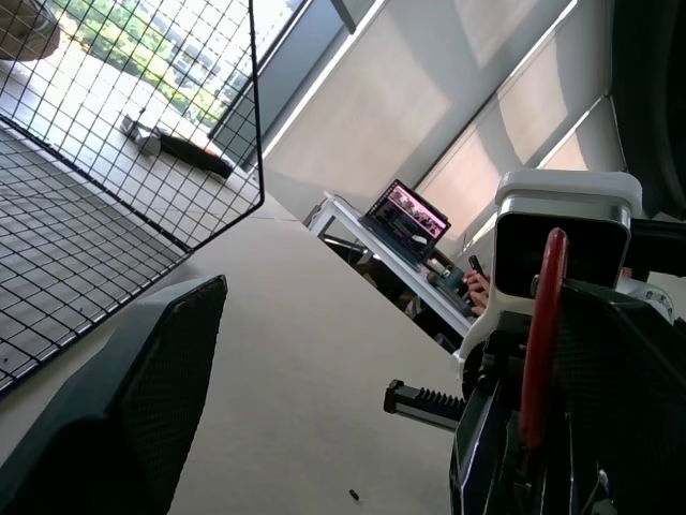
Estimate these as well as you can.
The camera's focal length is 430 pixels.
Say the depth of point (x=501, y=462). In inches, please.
About 4.1 in
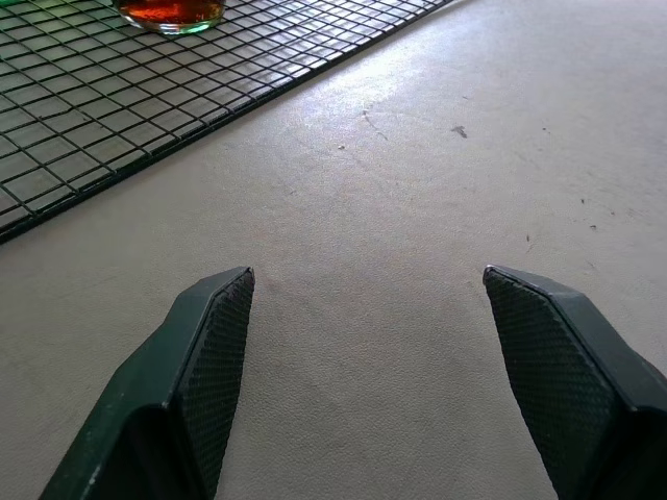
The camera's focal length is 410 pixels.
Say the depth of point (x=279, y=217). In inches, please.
About 5.2 in
